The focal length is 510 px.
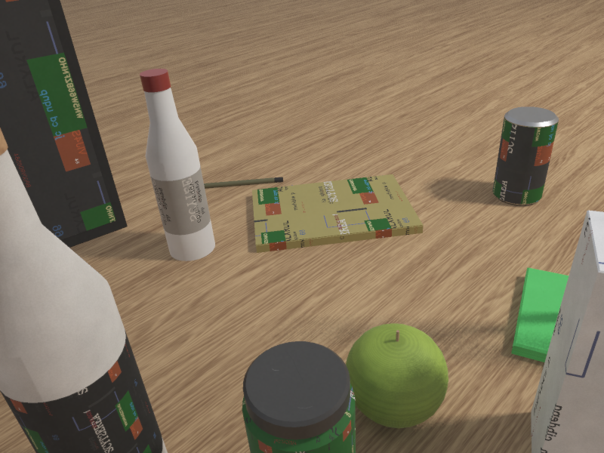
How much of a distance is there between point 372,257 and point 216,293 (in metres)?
0.195

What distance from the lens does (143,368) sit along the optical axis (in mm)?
498

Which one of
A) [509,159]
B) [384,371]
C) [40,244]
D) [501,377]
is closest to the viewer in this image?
[40,244]

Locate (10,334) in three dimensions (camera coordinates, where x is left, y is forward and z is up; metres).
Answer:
(0.150, 0.262, -0.056)

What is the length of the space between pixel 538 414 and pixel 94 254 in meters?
0.549

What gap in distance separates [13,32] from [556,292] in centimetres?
55.3

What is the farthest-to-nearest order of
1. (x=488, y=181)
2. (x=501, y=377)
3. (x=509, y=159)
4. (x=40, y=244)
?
(x=488, y=181) > (x=509, y=159) > (x=501, y=377) > (x=40, y=244)

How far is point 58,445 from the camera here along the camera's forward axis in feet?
0.997

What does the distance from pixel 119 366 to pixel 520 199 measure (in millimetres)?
578

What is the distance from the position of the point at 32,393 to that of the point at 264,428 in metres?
0.130

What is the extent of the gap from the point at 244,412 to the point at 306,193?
475 mm

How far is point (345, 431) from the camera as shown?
0.963ft

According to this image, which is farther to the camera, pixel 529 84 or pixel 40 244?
pixel 529 84

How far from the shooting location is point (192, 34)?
182.1 cm

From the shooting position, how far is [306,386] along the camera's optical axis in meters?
0.295

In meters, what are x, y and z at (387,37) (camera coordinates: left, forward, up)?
(-0.269, 1.590, 0.594)

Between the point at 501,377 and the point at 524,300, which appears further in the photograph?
the point at 524,300

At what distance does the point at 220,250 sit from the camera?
2.170ft

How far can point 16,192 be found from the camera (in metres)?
0.251

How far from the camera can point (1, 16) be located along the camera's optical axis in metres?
0.382

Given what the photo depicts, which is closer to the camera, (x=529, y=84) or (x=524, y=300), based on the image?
(x=524, y=300)

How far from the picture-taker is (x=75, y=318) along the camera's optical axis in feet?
0.899

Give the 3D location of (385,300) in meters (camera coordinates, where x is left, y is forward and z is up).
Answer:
(-0.092, 0.559, -0.081)
